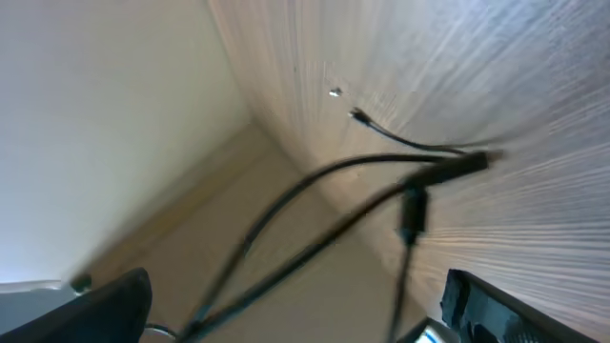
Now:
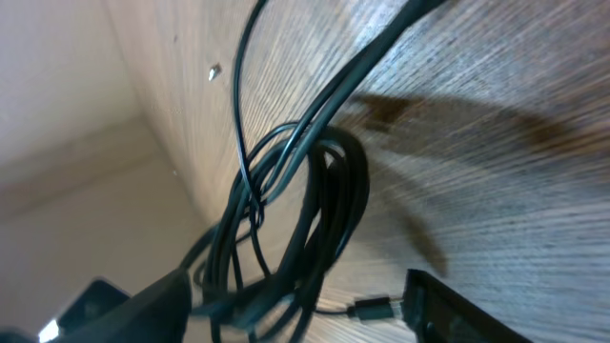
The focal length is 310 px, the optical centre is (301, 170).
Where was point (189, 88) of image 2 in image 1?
[309, 101]
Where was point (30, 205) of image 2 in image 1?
[200, 207]
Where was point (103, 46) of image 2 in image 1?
[224, 78]
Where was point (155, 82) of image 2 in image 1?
[274, 98]
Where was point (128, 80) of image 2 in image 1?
[243, 97]
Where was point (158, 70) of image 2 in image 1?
[277, 90]
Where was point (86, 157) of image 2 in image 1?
[225, 165]
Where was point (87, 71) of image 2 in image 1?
[217, 101]
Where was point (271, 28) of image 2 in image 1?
[382, 66]
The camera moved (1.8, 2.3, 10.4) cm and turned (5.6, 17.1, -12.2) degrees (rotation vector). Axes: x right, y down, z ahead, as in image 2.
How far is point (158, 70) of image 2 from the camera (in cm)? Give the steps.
Match in image 1: (277, 90)
Lens distortion: small
With the camera's turn undone = (277, 90) rotated by (-5.6, -17.1, 12.2) degrees = (197, 104)
Disparity in x = 197 - 158 = 39 px
Pixels from centre = 197 - 301 = -104 px
Depth = (focal length * move right - pixels from centre * move ahead) / disparity = (310 * 1.8 - (-104) * 10.4) / 39 = (558 - (-1081.6)) / 39 = 1639.6 / 39 = 42.0 cm
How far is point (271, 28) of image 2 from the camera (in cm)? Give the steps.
Match in image 1: (382, 66)
Lens distortion: small
With the camera's turn undone = (382, 66) rotated by (-5.6, -17.1, 12.2) degrees = (303, 111)
Disparity in y = 111 - 28 = 83 px
Pixels from centre = 111 - 170 = -59 px
Depth = (focal length * move down - pixels from centre * move ahead) / disparity = (310 * 2.3 - (-59) * 10.4) / 83 = (713 - (-613.6)) / 83 = 1326.6 / 83 = 16.0 cm
